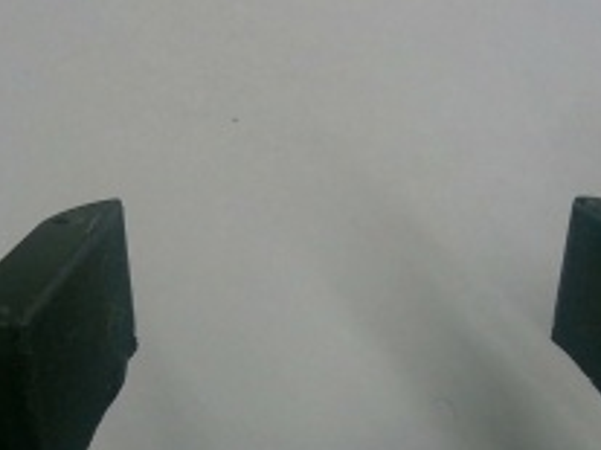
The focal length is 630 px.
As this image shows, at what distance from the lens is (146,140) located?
0.681ft

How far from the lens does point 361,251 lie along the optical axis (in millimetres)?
166

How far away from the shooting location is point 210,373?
16.2 centimetres

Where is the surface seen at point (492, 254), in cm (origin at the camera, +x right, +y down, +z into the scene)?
(4.7, 0.7, 15.5)

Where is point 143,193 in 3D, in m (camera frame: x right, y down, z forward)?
(-0.049, -0.010, 0.197)

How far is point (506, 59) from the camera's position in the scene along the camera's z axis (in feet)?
0.593

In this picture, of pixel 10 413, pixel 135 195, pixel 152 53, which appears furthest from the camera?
pixel 152 53

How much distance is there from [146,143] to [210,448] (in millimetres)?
101

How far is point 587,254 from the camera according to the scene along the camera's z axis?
95mm

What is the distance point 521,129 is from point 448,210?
3.0 cm

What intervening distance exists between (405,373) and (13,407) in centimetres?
9.8

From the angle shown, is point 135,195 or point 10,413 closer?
point 10,413

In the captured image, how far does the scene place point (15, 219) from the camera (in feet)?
0.684

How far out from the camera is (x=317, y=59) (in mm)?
202

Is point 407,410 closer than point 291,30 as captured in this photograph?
Yes

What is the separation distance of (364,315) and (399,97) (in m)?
0.067

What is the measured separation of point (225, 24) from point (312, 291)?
0.357ft

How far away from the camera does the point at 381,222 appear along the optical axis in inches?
6.62

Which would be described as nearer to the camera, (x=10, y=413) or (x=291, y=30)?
(x=10, y=413)

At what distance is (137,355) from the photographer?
0.561 ft

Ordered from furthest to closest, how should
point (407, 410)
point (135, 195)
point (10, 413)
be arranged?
point (135, 195) > point (407, 410) > point (10, 413)

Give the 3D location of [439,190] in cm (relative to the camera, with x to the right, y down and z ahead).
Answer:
(3.7, -0.9, 16.7)

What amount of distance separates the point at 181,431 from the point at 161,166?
0.084m
